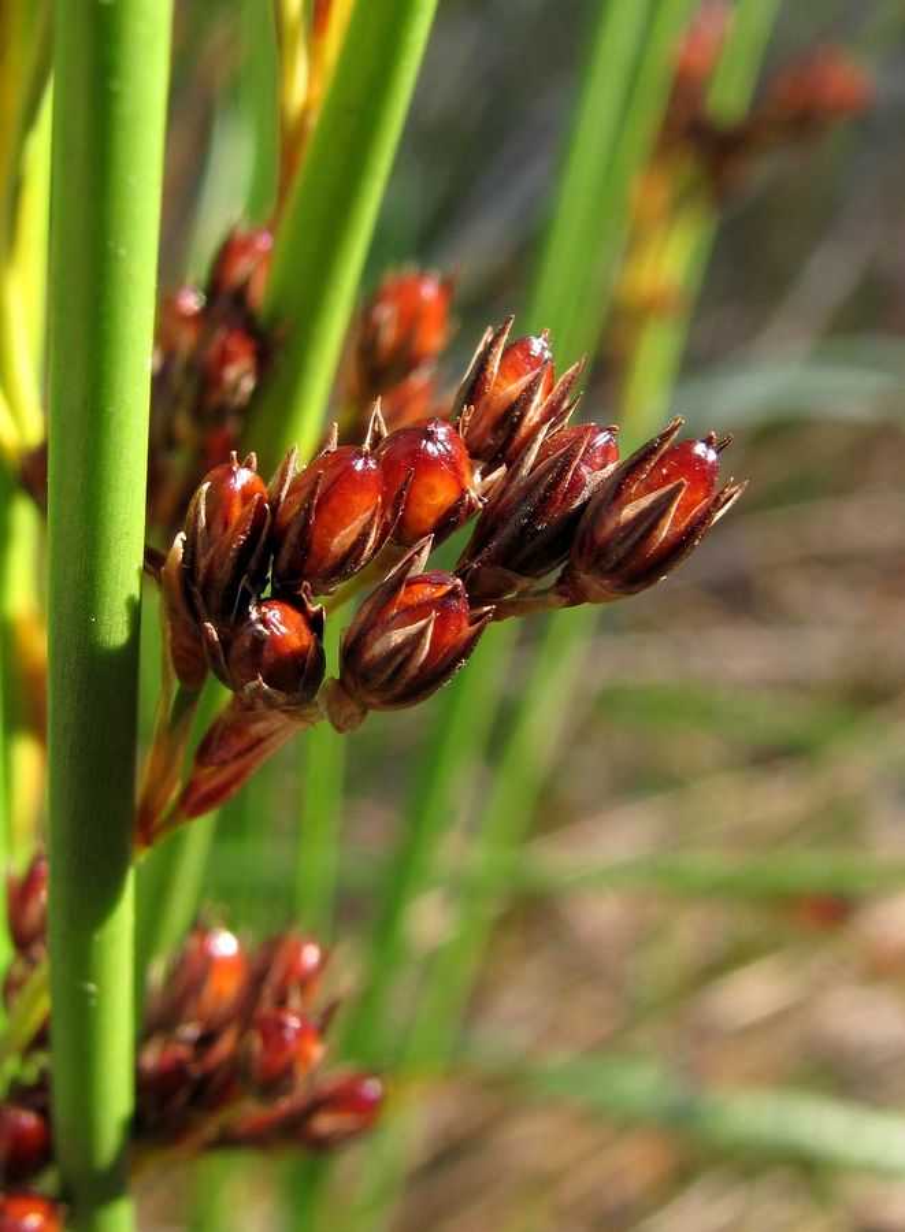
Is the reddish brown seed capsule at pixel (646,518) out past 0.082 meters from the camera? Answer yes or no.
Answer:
no
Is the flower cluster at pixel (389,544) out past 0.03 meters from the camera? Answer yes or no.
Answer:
yes
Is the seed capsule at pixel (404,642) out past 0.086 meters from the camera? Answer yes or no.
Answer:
no
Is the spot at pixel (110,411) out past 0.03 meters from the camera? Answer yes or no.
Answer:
yes
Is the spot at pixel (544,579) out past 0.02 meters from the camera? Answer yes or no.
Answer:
yes
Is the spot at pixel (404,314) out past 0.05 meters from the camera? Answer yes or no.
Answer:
yes
